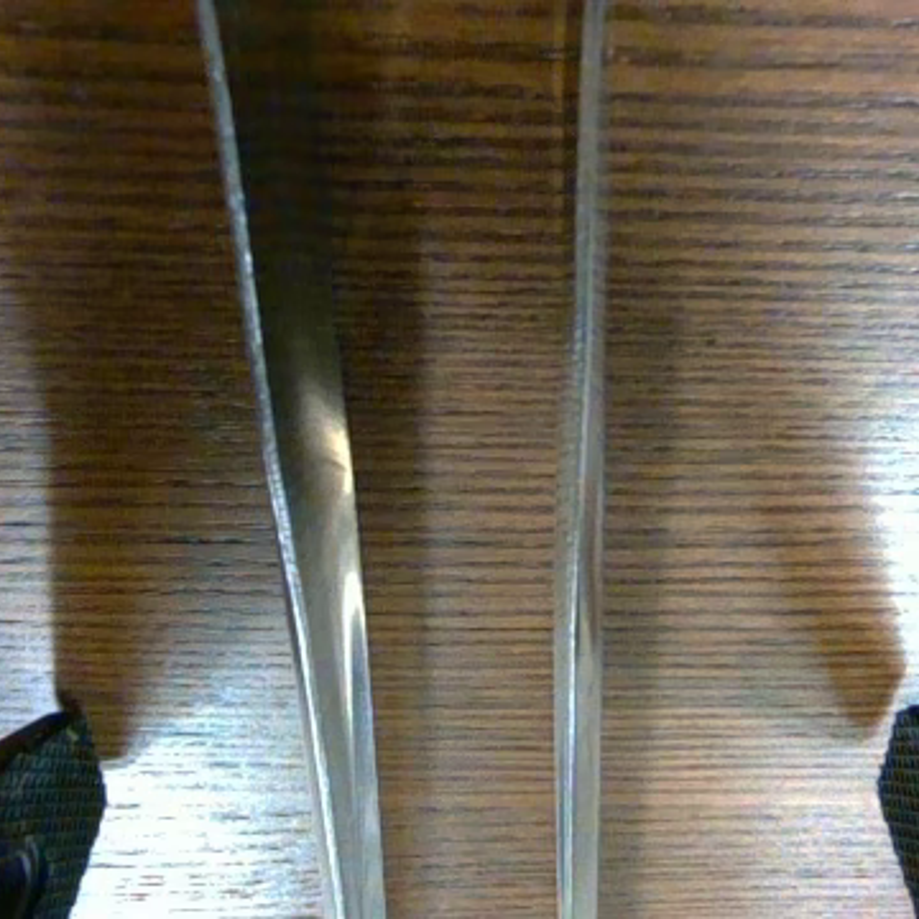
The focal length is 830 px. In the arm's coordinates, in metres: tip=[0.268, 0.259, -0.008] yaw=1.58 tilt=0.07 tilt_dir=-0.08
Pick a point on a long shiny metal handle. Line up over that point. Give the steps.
Long shiny metal handle: at (351, 833)
Going straight down, the gripper lands at: (490, 731)
Error right in the image: about -0.018 m
Error up in the image: about -0.019 m
Image right, in the arm's axes = (cos(yaw), sin(yaw)) = (cos(1.58), sin(1.58)) = (-0.009, 1.000)
Image up, in the arm's axes = (-sin(yaw), cos(yaw)) = (-1.000, -0.009)
Move = error right * image right + error up * image up = -0.018 * (-0.009, 1.000) + (-0.019) * (-1.000, -0.009) = (0.019, -0.018) m
Target = tip + move = (0.268, 0.259) + (0.019, -0.018) = (0.287, 0.241) m
Distance to move = sqrt(0.019^2 + (-0.018)^2) = 0.026 m
Lined up before the move (within 0.02 m)? 0.026 >= 0.02, so no
